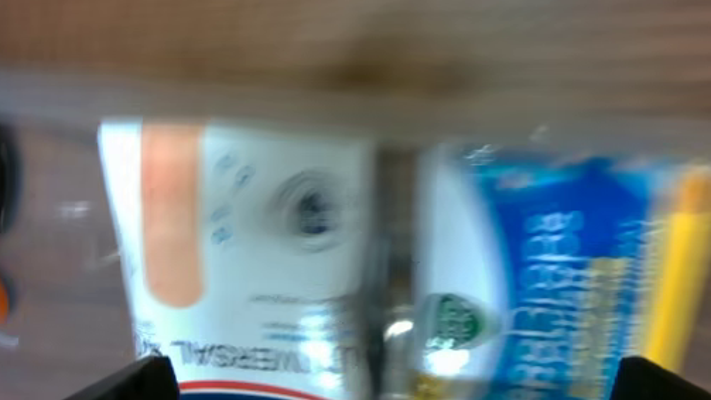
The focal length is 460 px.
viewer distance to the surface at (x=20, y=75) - 18 cm
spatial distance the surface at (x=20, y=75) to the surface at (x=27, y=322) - 10 cm
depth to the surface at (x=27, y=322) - 20 cm
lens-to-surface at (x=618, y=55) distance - 15 cm
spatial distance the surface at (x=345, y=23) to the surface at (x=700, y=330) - 17 cm
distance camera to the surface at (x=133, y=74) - 17 cm
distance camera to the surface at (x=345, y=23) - 16 cm
